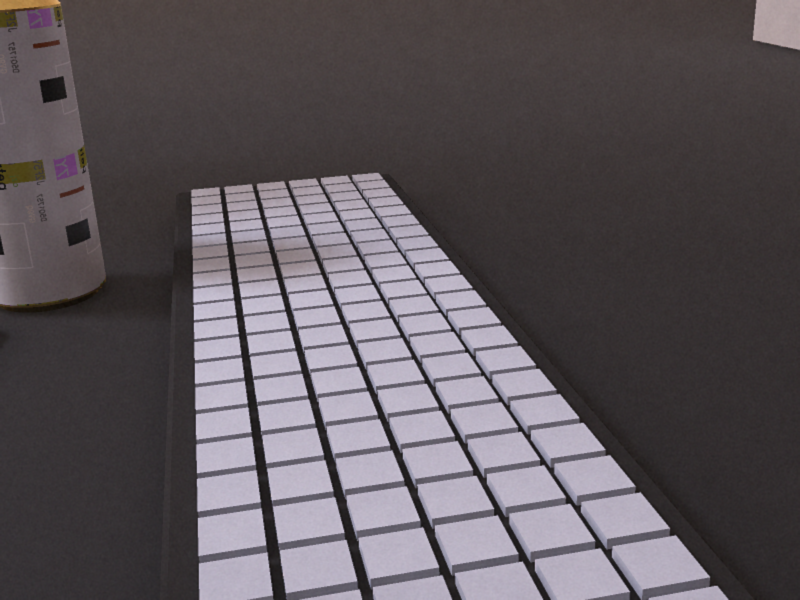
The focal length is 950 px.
Question: What's the depth of point (158, 387) in this frame? Use millimeters.
Answer: 348 millimetres.

Question: What's the depth of point (462, 431) in this frame? Use millimeters.
Answer: 275 millimetres.

Question: What's the depth of point (364, 215) in this frame? Use millimeters.
Answer: 487 millimetres.

Question: What's the depth of point (204, 399) in this frame? Use millimeters.
Answer: 300 millimetres.

Question: What's the depth of point (399, 464) in this frame? Use millimeters.
Answer: 264 millimetres.

Question: What's the depth of point (683, 201) in this frame? Use millimeters.
Answer: 547 millimetres.

Question: What's the z-distance of point (337, 384) from the camera? Use millimeters.
Answer: 306 millimetres.

